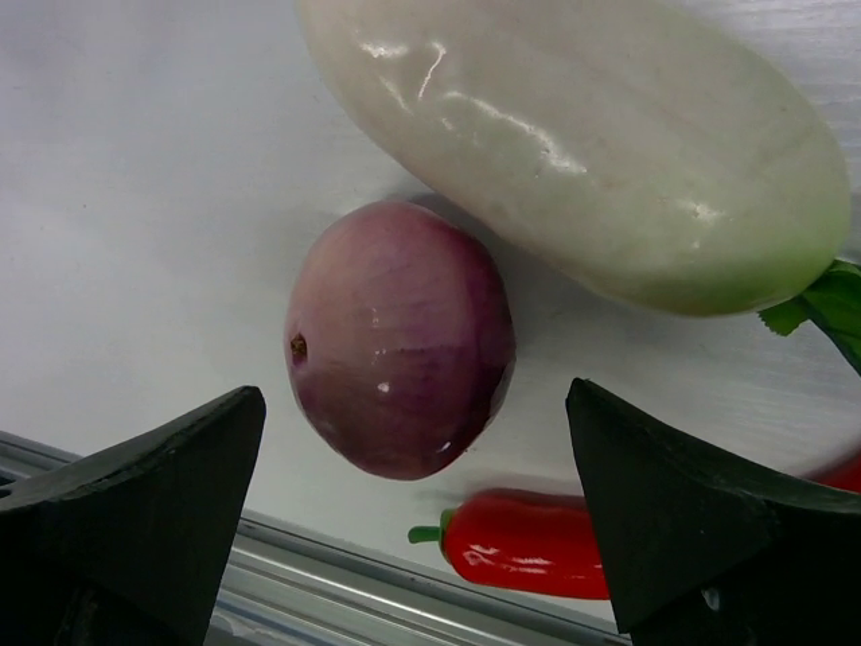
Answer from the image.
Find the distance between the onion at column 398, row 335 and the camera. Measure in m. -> I'd estimate 0.120 m.
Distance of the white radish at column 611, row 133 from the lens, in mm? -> The white radish at column 611, row 133 sits about 95 mm away.
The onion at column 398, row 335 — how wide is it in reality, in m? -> Just about 0.062 m.
